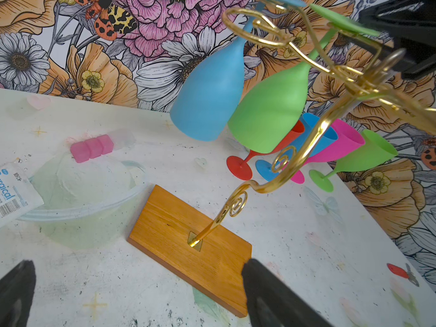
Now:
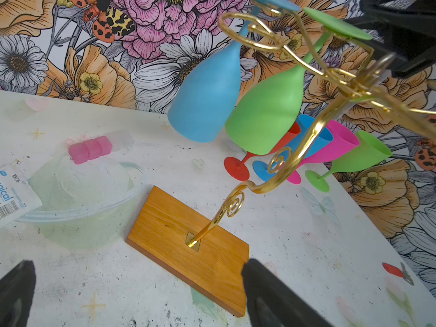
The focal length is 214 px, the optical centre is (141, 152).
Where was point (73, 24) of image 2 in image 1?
[75, 22]
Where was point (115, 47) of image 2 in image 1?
[117, 45]
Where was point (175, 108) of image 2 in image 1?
[177, 107]
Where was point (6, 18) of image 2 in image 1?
[7, 16]
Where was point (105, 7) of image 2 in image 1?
[107, 4]
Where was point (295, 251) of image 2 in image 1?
[298, 251]
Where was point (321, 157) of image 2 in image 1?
[325, 157]
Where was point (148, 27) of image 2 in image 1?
[150, 25]
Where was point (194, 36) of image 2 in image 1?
[197, 33]
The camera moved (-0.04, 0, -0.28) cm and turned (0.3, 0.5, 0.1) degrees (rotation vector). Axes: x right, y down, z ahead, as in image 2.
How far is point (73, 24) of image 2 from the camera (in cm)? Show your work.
Same point in image 1: (75, 22)
Lens distortion: small, but non-square pixels can throw off triangulation
Estimated depth ≈ 45.7 cm
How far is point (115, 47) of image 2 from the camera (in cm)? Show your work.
Same point in image 1: (117, 45)
Lens distortion: small, but non-square pixels can throw off triangulation
Estimated depth ≈ 50.4 cm
